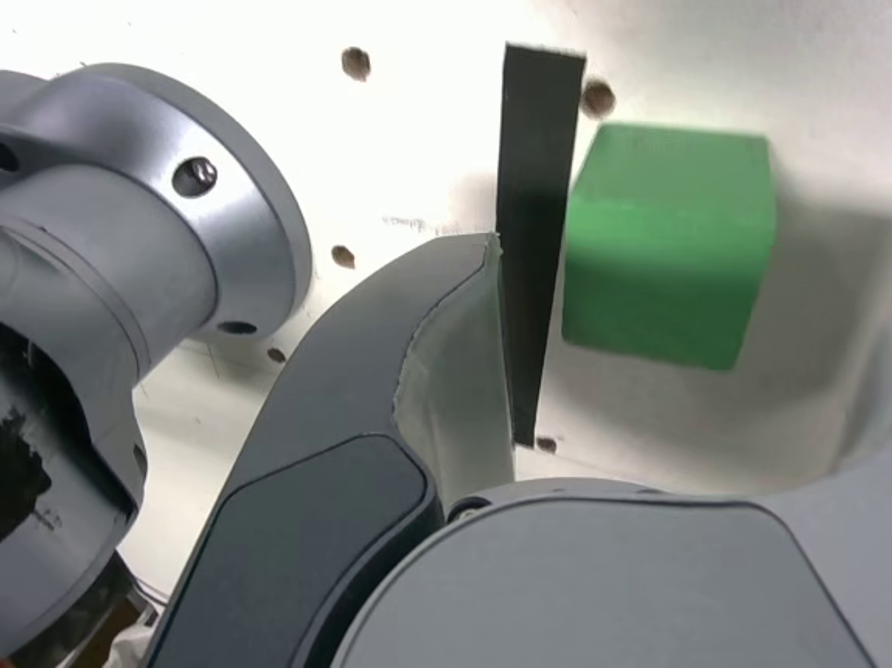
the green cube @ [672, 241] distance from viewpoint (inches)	4.6
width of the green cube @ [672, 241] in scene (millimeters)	39
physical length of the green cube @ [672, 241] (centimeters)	5.5
